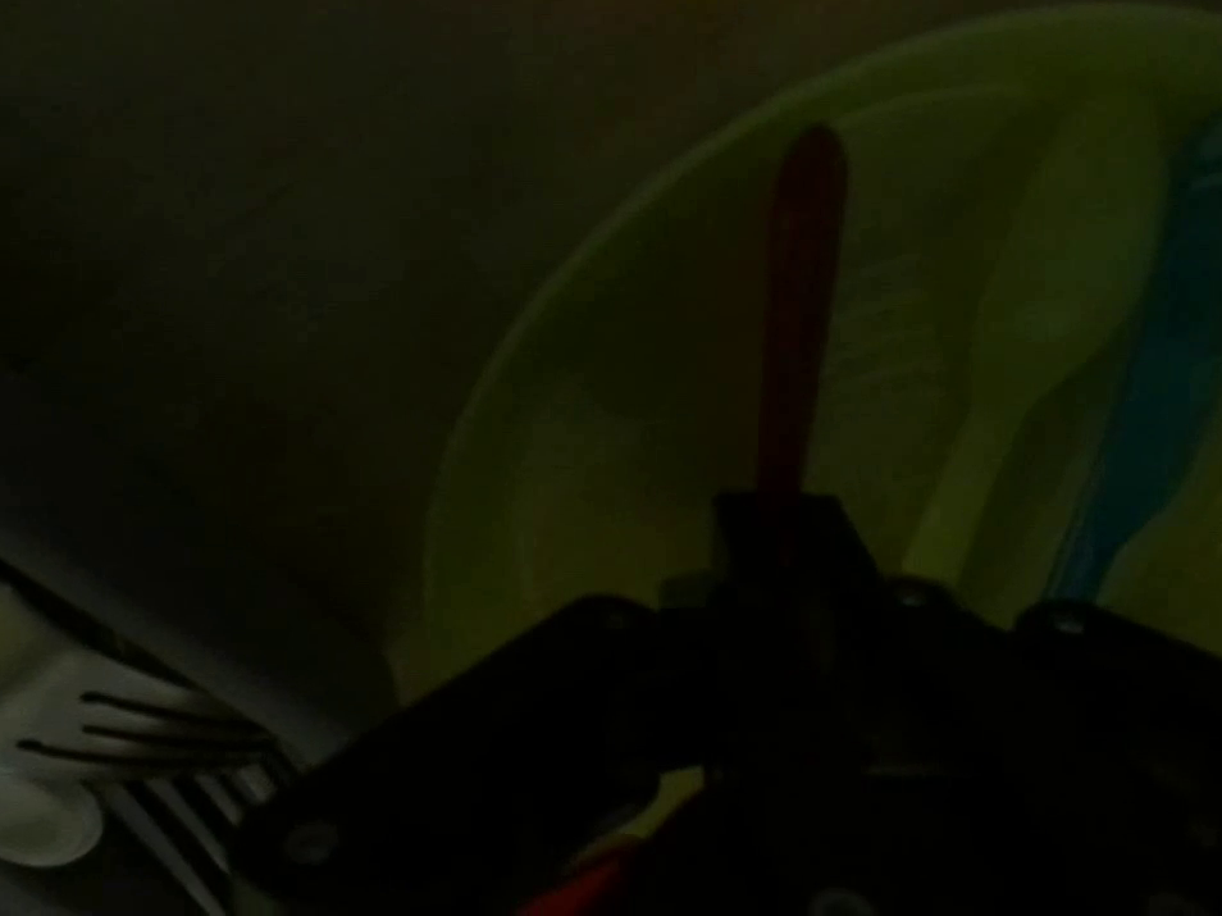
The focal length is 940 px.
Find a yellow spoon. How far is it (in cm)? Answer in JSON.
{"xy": [1075, 258], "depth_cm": 15.2}
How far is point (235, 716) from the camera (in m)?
0.137
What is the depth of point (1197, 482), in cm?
18.9
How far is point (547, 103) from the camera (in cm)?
13.2
